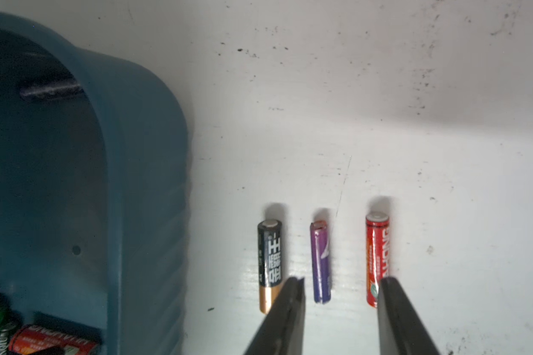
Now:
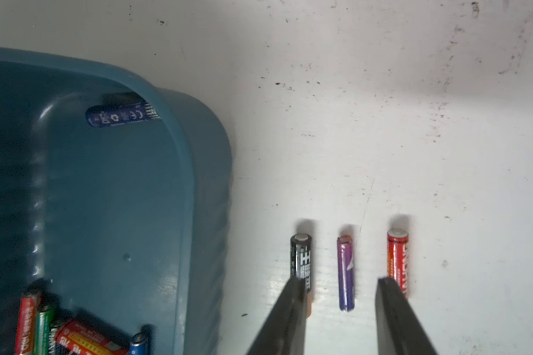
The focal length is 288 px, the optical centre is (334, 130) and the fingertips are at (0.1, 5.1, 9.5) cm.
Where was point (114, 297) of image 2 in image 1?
[66, 295]
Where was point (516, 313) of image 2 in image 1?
[508, 302]
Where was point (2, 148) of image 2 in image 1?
out of view
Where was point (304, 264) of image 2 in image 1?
[272, 252]
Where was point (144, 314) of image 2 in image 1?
[99, 312]
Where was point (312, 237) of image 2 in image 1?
[283, 223]
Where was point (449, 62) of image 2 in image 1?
[434, 22]
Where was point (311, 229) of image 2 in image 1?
[281, 214]
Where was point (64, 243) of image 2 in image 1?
[6, 236]
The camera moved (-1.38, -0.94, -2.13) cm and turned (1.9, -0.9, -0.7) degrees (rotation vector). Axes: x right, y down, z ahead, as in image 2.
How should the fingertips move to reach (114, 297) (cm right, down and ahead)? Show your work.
Match in image 1: (66, 295)
Lens distortion: small
Without the rotation = (66, 295) rotated by (-1.9, 0.9, 0.7) degrees = (67, 302)
Parallax in x = 67 − 114 = -47 px
Pixels from centre = 67 − 334 = -267 px
Depth = (focal length × move right − pixels from centre × move ahead) / parallax = (288 × (-1.38) − (-267) × (-2.13)) / (-47) = (-397.44 − 568.71) / (-47) = -966.15 / (-47) = 20.6 cm
Right of the camera ≈ -15.8 cm
Down from the camera ≈ 11.2 cm
Offset = (right, down, depth) − fingertips = (-15.8, 11.2, 20.6) − (0.1, 5.1, 9.5) = (-15.9, 6.1, 11.1) cm
Between the fingers? no
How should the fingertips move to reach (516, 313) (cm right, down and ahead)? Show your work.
Match in image 1: (508, 302)
Lens distortion: small
Without the rotation = (508, 302) rotated by (-1.9, 0.9, 0.7) degrees = (516, 319)
Parallax in y = 319 − 313 = 6 px, too small to triangulate
Depth ≈ 18.6 cm
Right of the camera ≈ 11.7 cm
Down from the camera ≈ 11.1 cm
Offset = (right, down, depth) − fingertips = (11.7, 11.1, 18.6) − (0.1, 5.1, 9.5) = (11.6, 6.0, 9.1) cm
Between the fingers? no
